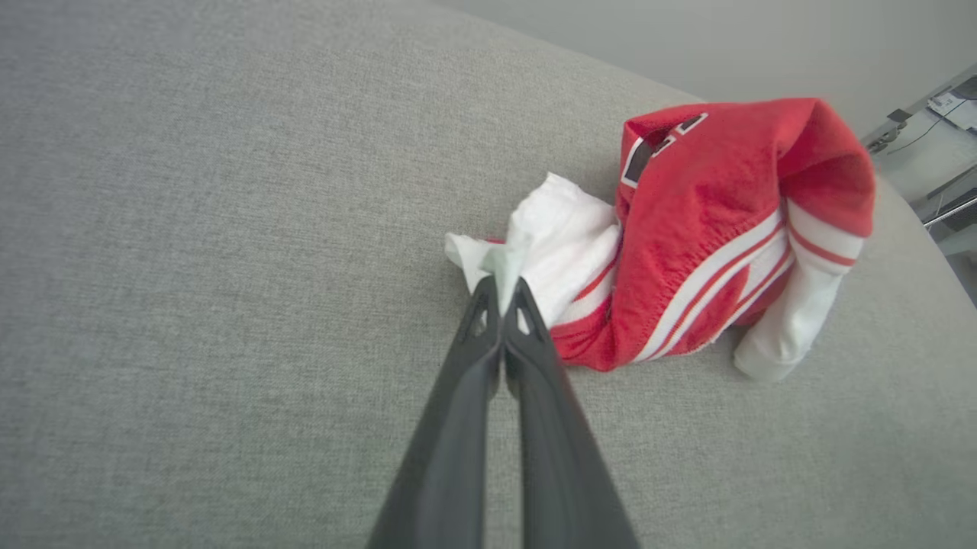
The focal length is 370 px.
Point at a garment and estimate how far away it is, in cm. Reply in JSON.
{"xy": [744, 200], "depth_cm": 14.5}
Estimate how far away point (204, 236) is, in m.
0.148
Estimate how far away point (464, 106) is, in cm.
23.3
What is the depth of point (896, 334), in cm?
28.8
